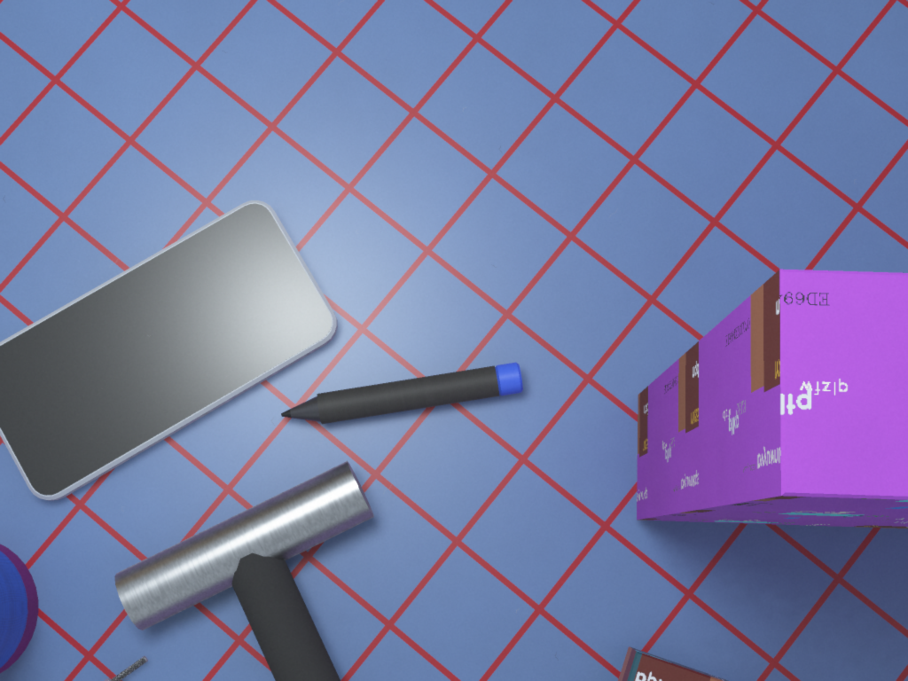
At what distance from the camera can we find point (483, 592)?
1.933 ft

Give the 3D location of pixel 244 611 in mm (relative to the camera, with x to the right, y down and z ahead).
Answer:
(-90, 116, 573)

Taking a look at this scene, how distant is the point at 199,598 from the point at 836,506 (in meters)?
0.30

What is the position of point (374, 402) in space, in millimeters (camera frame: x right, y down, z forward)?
(-35, 27, 589)

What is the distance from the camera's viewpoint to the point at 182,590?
566mm

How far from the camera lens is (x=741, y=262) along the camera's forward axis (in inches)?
24.06

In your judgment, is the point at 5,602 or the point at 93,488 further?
the point at 93,488

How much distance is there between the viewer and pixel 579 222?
615 mm

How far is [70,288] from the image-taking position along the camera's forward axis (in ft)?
2.01

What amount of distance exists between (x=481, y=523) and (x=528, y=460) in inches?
1.37

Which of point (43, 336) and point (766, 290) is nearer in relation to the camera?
point (766, 290)

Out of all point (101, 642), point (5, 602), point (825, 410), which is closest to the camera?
point (825, 410)

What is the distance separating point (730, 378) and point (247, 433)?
0.899 ft

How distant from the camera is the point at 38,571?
59.2cm

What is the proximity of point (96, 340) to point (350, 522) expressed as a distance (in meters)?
0.14

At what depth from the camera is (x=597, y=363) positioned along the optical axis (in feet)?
1.98

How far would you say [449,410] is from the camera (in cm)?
60.2
